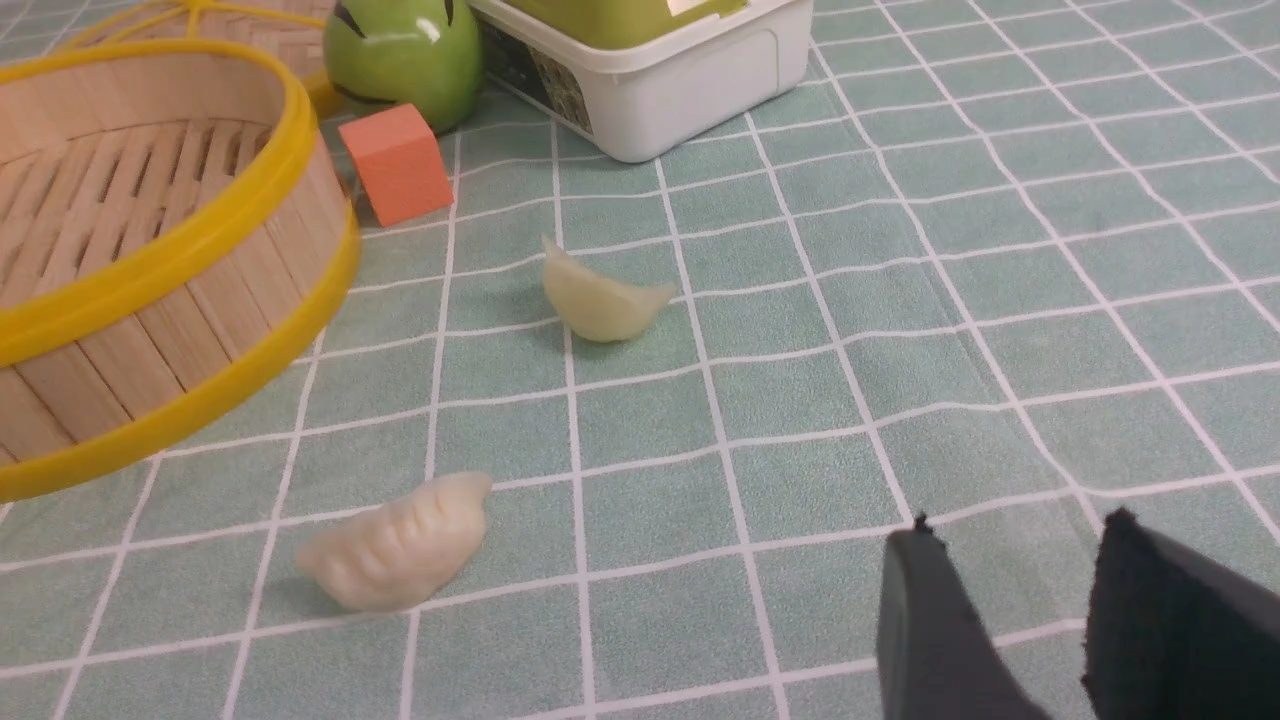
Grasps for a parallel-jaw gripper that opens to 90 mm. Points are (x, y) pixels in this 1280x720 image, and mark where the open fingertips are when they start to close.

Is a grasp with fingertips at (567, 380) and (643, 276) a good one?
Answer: Yes

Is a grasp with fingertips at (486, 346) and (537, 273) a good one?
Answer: No

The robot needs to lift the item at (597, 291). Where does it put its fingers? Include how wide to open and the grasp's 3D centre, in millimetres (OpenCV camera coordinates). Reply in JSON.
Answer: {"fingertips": [[519, 297], [682, 327]], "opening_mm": 67, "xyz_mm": [-23, -24, 335]}

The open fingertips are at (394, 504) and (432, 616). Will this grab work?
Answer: Yes

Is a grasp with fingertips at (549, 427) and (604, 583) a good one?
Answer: No

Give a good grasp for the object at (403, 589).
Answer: [[311, 503], [503, 605]]

